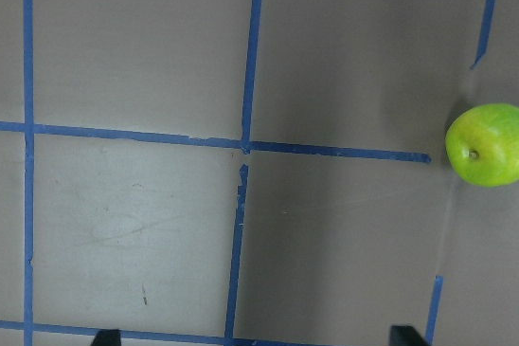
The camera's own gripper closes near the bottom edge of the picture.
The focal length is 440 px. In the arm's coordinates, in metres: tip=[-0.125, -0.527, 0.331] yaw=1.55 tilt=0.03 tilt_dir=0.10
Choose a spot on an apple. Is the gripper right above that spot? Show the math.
Apple: pixel (482, 138)
Spot straight below the gripper: (230, 188)
Error right in the picture ~ 0.241 m
Error up in the picture ~ 0.055 m
Picture right, in the arm's axes = (cos(yaw), sin(yaw)) = (cos(1.55), sin(1.55)) = (0.021, 1.000)
Picture up, in the arm's axes = (-sin(yaw), cos(yaw)) = (-1.000, 0.021)
Move = error right * picture right + error up * picture up = 0.241 * (0.021, 1.000) + 0.055 * (-1.000, 0.021) = (-0.050, 0.242) m
Goal = tip + move = (-0.125, -0.527) + (-0.050, 0.242) = (-0.175, -0.285) m
Distance to move = sqrt((-0.050)**2 + 0.242**2) = 0.247 m
Lined up (within 0.02 m)? 0.247 >= 0.02, so no
